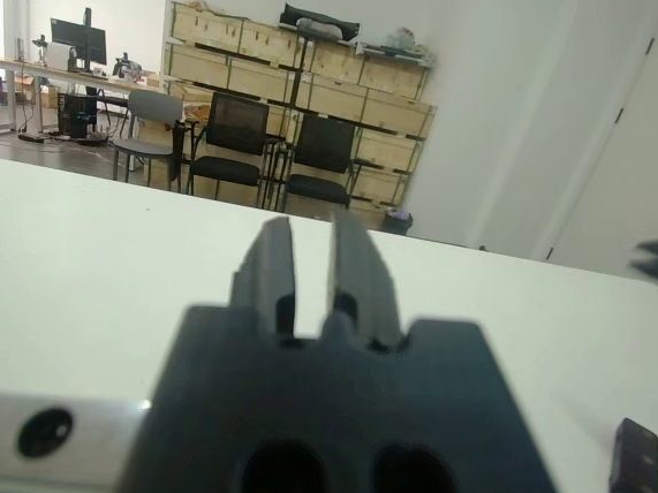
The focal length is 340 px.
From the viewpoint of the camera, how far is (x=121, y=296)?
327 mm

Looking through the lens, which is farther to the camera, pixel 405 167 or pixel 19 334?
pixel 405 167

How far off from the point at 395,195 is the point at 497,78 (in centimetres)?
116.6

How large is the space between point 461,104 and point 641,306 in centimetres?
256.2

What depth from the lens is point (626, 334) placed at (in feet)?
1.735

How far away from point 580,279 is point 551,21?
8.488 ft

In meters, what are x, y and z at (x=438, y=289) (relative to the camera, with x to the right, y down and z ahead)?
(0.162, 0.064, 0.512)

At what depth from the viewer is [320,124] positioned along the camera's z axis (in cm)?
276.5

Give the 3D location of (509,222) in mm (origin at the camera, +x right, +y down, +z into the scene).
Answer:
(1461, -191, 2838)

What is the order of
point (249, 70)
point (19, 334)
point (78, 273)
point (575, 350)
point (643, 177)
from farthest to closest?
point (249, 70), point (643, 177), point (575, 350), point (78, 273), point (19, 334)

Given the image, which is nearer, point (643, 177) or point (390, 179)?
point (643, 177)

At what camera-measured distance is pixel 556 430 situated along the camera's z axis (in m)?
0.303

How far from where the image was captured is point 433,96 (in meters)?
2.954

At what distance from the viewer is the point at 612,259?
84.62 inches

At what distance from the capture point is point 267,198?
9.430ft

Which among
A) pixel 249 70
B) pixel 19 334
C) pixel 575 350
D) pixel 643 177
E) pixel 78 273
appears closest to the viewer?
pixel 19 334

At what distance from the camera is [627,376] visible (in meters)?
0.418

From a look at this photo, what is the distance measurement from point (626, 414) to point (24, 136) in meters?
4.342

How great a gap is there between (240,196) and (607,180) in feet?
8.621

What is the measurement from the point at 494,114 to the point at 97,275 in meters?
3.038

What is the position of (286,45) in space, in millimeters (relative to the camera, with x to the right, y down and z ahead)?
(-341, -1603, 2712)

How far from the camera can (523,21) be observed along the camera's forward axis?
8.277ft

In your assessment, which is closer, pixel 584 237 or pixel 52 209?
pixel 52 209
